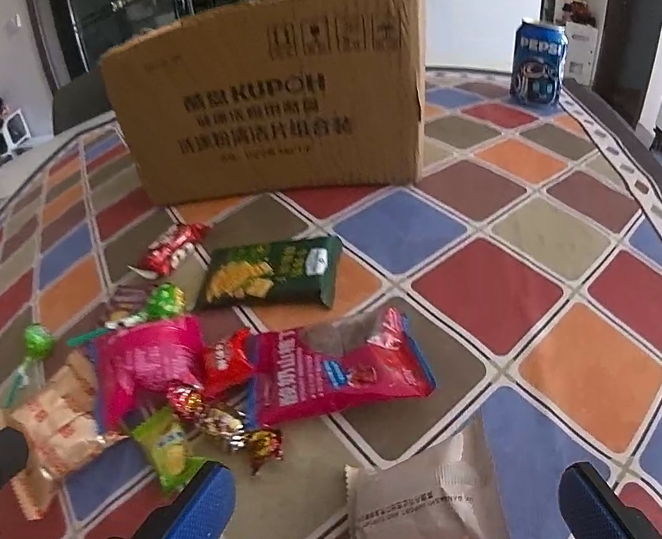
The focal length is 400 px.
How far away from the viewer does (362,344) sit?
0.17 metres

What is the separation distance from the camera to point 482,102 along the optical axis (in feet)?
1.37

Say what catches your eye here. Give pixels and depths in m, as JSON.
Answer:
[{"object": "dark green chip packet", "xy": [270, 274], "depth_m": 0.225}, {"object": "blue soda can", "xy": [539, 62], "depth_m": 0.363}, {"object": "silver-grey packet", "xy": [424, 511], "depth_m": 0.100}]

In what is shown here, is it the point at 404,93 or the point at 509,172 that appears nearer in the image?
the point at 404,93

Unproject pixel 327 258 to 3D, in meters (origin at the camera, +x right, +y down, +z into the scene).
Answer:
(-0.002, -0.006, 0.226)

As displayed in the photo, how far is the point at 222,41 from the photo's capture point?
0.22 meters

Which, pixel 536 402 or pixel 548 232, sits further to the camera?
pixel 548 232

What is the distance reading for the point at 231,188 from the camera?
30.9 centimetres

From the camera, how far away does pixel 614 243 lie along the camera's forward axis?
0.22 metres

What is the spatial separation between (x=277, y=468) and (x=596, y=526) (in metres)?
0.13

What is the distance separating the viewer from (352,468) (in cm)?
14.5

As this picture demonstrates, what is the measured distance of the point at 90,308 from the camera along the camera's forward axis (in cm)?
25.4

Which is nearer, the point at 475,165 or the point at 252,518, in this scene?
the point at 252,518

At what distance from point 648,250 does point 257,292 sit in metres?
0.26

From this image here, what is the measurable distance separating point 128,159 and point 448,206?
1.350 ft

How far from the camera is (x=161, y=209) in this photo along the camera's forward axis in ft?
1.09

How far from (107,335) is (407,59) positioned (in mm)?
231

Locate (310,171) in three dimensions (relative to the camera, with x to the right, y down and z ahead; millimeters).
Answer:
(-17, -74, 291)
